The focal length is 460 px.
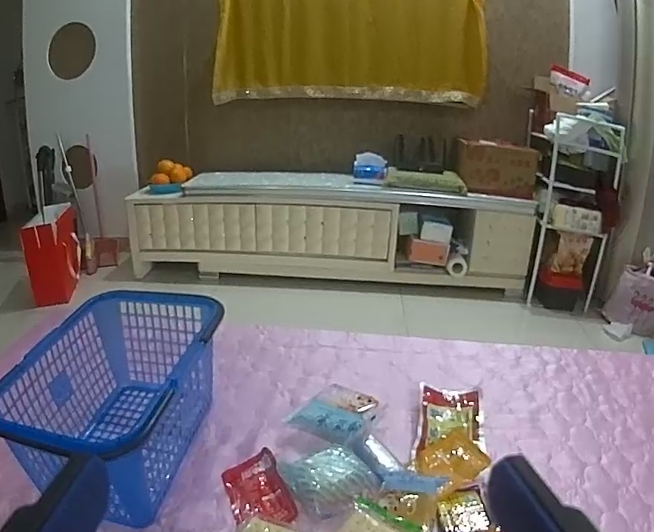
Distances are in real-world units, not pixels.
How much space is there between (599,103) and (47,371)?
6.650 feet

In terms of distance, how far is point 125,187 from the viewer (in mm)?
2164

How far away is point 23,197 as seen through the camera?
309.0cm

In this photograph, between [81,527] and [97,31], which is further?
[97,31]

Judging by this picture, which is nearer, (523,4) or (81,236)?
(523,4)

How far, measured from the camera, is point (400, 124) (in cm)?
198.9

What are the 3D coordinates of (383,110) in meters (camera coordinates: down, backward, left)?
(-0.711, -1.971, -0.261)

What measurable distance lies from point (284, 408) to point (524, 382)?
34.0 cm

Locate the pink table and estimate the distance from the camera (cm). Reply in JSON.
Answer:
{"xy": [594, 453], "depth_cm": 44.5}

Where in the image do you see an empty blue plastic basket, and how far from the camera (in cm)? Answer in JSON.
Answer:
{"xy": [109, 394], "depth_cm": 51.9}

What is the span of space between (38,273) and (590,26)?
2.73 m

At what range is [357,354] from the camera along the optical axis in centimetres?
64.4

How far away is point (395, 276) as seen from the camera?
1.88 meters

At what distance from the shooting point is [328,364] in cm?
61.8

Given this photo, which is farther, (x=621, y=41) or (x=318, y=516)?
(x=621, y=41)

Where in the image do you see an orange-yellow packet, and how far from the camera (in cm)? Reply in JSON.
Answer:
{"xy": [450, 438], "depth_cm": 45.2}

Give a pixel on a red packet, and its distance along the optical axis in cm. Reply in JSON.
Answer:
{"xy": [257, 486], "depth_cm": 40.0}

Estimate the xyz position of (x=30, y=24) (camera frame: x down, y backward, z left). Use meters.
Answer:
(-1.396, -1.822, 1.559)

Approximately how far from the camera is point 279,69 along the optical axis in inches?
73.21

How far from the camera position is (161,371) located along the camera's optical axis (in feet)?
1.78

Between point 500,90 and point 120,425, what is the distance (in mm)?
2017
